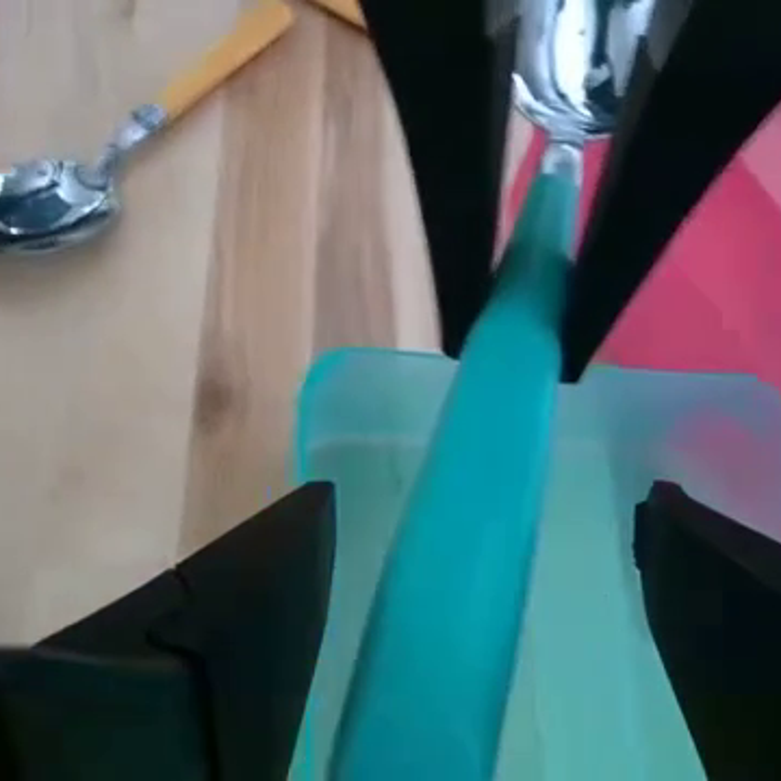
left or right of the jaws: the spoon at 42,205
That's left.
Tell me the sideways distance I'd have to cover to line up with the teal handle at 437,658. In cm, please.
It comes to 0.9 centimetres left.
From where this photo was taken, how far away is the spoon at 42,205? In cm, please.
It's 25.3 centimetres away.
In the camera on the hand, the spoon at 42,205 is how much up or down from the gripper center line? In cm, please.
3.1 centimetres up.
